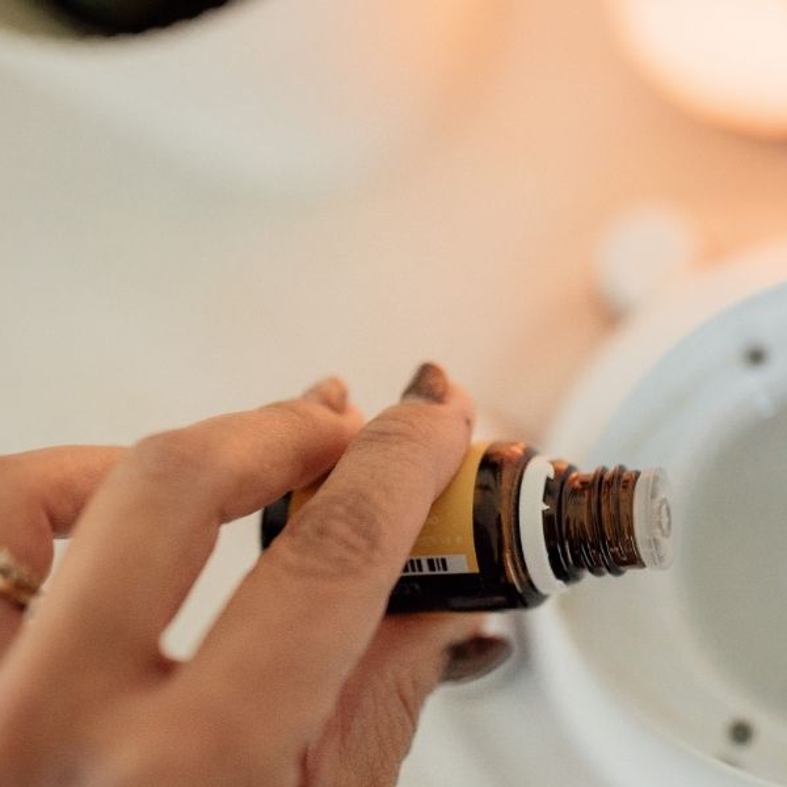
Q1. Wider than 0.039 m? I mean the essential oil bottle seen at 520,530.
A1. No

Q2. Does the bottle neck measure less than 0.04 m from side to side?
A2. Yes

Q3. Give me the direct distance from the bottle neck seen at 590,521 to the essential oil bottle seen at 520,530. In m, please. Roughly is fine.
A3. Approx. 0.01 m

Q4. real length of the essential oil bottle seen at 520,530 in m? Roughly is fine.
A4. Approx. 0.06 m

